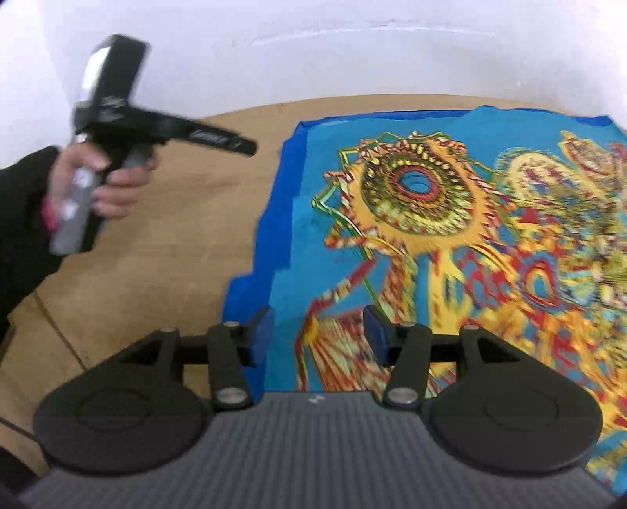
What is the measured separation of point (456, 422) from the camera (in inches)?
1.93

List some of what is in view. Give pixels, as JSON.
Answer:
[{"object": "blue patterned cloth", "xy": [451, 235]}]

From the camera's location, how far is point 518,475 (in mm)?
32

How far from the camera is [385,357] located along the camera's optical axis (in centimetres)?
10.0

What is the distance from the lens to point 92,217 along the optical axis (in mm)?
177

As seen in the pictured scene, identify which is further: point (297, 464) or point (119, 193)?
point (119, 193)

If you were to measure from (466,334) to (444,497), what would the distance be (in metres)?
0.066

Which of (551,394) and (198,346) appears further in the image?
(198,346)

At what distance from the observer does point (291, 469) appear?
0.041m

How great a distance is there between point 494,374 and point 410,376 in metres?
0.023

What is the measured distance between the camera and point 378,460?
43 mm

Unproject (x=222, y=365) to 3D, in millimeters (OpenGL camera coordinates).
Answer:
(-27, -27, -74)

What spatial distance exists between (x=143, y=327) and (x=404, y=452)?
0.283m

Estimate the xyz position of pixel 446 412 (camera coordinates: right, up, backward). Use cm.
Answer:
(2.7, -3.1, -5.2)

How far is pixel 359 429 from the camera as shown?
51mm

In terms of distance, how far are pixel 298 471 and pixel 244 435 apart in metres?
0.014

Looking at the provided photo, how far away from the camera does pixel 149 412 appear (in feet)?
0.163

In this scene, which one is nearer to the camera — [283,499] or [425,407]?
[283,499]
